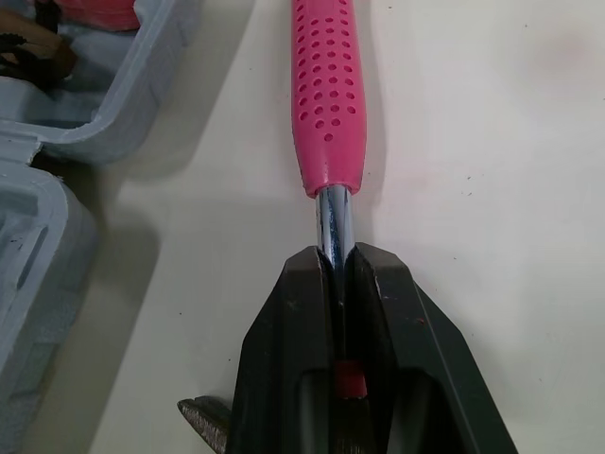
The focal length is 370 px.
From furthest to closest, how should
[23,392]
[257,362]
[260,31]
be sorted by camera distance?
[260,31]
[23,392]
[257,362]

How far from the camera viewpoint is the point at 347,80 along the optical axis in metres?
0.106

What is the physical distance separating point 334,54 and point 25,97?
0.092 meters

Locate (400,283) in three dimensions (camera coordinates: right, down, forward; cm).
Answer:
(1.9, 0.9, 7.1)

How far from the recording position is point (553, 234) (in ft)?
0.333

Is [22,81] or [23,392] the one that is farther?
[22,81]

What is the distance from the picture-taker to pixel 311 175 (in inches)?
3.84

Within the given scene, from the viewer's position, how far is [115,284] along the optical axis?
0.344 ft

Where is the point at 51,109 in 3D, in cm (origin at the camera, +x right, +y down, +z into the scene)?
(-8.0, -4.1, 12.0)

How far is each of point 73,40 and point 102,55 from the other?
0.014 m

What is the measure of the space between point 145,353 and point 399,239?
75 mm

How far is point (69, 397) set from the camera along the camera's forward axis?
0.095m

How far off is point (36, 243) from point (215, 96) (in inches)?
2.76

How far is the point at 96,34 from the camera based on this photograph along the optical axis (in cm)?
13.1

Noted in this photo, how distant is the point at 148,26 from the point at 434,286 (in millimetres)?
110

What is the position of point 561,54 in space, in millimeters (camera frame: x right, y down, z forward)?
(87, -60, 121)

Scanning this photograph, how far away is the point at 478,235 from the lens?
0.339 feet

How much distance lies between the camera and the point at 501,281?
99mm

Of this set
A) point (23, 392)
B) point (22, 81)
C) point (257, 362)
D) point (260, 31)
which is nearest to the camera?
point (257, 362)

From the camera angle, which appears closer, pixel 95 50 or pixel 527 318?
pixel 527 318

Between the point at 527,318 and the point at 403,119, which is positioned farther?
the point at 403,119

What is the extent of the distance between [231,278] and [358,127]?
0.178ft

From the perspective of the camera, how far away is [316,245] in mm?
106
